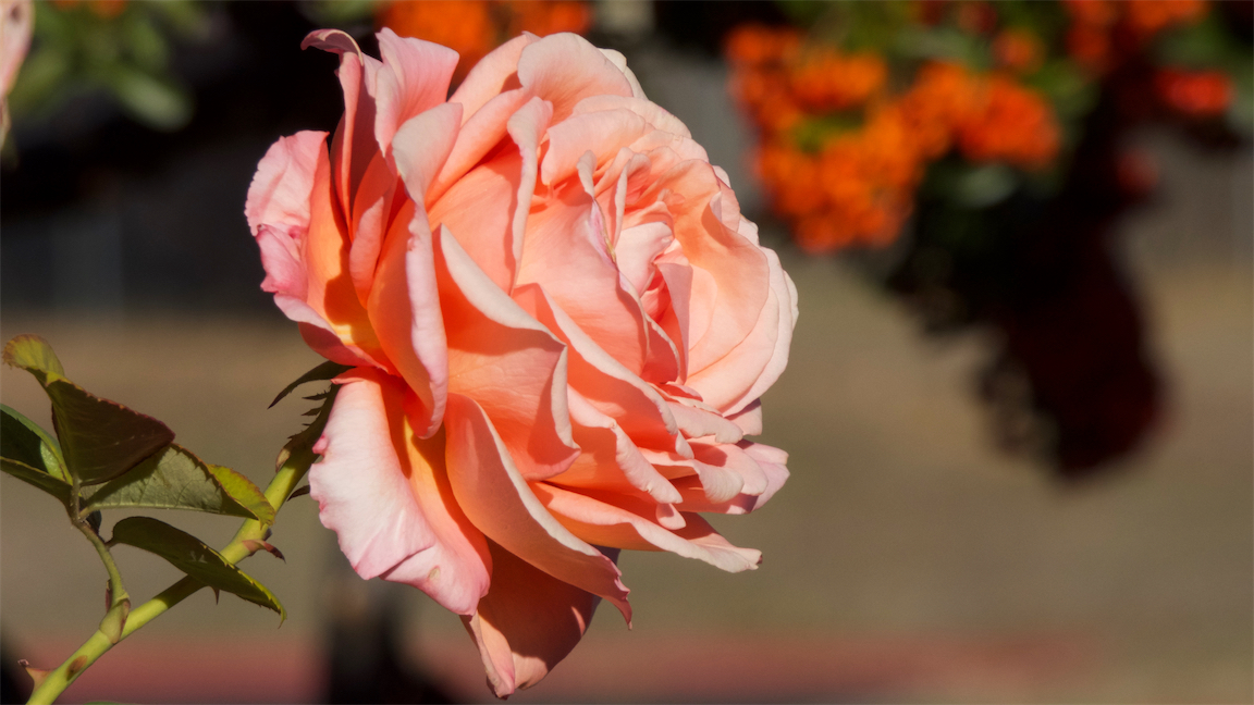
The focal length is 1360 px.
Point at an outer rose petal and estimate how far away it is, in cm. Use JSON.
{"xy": [415, 268], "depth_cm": 20.3}
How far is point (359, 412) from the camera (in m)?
0.21
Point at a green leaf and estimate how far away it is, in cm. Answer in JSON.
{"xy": [184, 489], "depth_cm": 20.8}
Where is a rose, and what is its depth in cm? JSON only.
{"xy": [521, 330], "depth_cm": 21.0}
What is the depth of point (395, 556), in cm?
20.5
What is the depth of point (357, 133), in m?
0.23
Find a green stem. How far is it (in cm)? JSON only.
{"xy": [171, 591], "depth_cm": 21.0}
